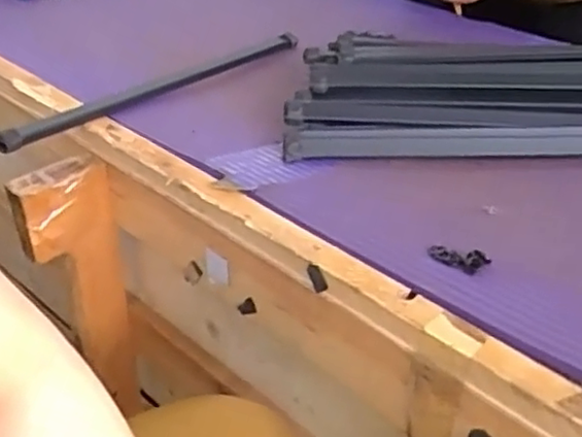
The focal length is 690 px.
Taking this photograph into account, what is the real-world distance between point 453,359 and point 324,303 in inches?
4.41

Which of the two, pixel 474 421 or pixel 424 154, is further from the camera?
pixel 424 154

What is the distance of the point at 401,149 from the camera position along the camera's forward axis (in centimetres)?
67.6

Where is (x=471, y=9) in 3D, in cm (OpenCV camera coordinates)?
(28.9, -33.4, 109.0)

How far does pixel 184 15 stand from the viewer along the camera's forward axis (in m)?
1.140

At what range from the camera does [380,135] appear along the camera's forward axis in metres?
0.688

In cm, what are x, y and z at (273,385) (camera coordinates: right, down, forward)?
(-1.7, 16.3, 67.1)

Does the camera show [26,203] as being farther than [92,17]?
No

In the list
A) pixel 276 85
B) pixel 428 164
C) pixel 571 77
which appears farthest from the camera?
pixel 276 85

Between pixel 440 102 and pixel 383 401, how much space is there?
0.332m

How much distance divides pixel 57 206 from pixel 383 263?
33.2cm

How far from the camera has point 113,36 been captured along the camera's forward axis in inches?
43.20

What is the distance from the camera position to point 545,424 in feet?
1.349

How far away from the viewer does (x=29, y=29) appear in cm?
107.5

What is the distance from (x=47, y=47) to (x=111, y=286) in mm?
454

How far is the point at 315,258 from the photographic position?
0.521 metres

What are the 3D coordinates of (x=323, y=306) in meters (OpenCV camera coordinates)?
(0.025, 0.067, 0.520)

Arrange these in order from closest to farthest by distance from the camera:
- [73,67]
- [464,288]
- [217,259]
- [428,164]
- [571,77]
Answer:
1. [464,288]
2. [217,259]
3. [428,164]
4. [571,77]
5. [73,67]

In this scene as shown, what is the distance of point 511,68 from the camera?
0.749 m

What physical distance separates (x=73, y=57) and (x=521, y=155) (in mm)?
717

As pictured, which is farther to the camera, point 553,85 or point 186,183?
point 553,85

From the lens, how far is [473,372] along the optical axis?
17.23 inches

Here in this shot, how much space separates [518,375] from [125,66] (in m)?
0.843
